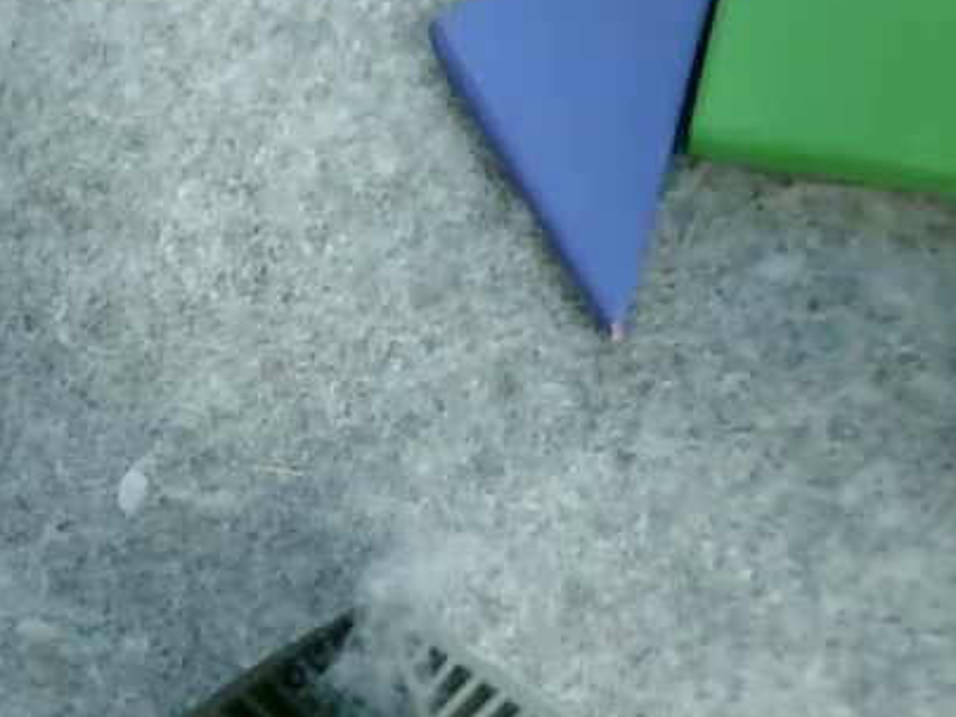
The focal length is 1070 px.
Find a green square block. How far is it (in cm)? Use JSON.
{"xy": [871, 39], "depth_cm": 12.8}
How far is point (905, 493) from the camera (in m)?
0.128
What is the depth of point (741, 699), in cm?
12.8
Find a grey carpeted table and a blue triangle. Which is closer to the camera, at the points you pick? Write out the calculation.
Grey carpeted table: pixel (10, 263), depth: about 15.5 cm
Blue triangle: pixel (599, 86), depth: about 13.4 cm
Compare the depths: 13.4 < 15.5
Closer to the camera: blue triangle
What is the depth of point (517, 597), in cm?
13.6
